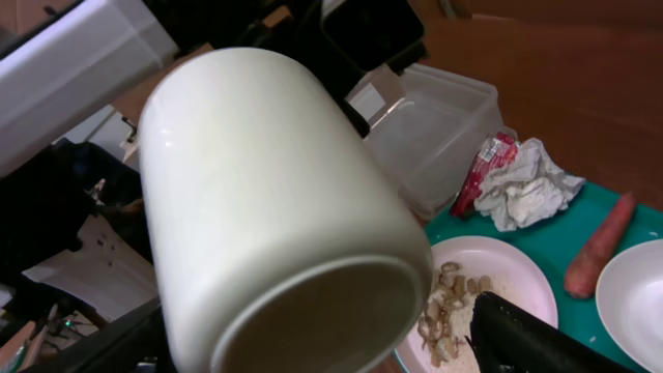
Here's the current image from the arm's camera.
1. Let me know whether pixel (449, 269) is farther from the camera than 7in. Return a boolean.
true
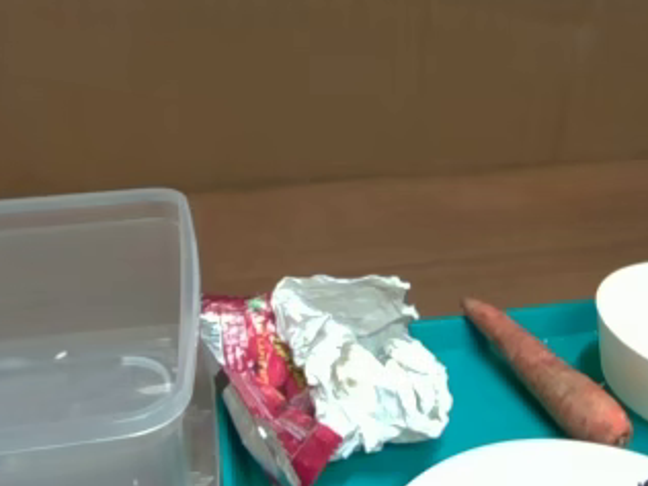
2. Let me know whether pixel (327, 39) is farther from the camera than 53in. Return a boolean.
false
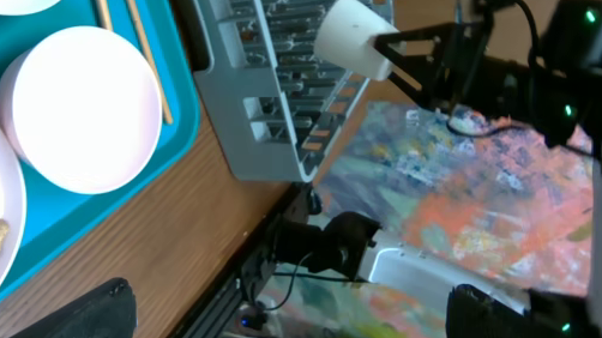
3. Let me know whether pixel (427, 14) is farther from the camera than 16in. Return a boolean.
true
